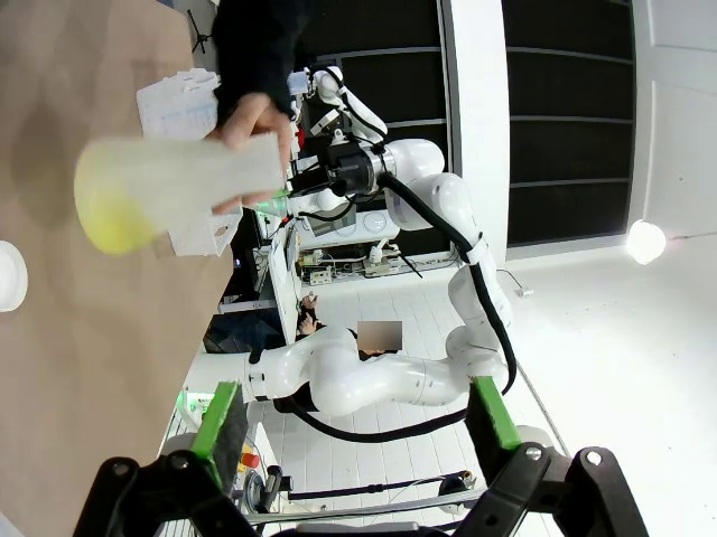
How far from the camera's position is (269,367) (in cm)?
82.5

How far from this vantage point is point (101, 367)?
353mm

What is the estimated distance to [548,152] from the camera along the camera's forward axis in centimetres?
417.1

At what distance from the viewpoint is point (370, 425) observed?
9.519 feet

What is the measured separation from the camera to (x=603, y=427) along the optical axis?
8.002 ft

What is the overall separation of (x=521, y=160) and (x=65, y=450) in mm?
4714

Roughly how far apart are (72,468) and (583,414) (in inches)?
124.80

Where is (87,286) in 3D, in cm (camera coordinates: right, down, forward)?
(-27.3, 1.2, 35.0)

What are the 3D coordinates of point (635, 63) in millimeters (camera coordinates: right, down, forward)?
(3310, -2521, 3519)

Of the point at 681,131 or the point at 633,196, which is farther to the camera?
the point at 633,196

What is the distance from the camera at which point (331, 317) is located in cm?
424.1

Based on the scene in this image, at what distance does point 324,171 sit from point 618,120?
4.894 m

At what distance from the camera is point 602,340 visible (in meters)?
3.249

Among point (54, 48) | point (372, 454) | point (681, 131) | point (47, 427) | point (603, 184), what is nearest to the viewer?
point (47, 427)

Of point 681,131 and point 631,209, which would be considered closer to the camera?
point 681,131

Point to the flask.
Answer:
[169, 186]

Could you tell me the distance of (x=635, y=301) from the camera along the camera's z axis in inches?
141.97

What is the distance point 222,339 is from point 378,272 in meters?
2.549
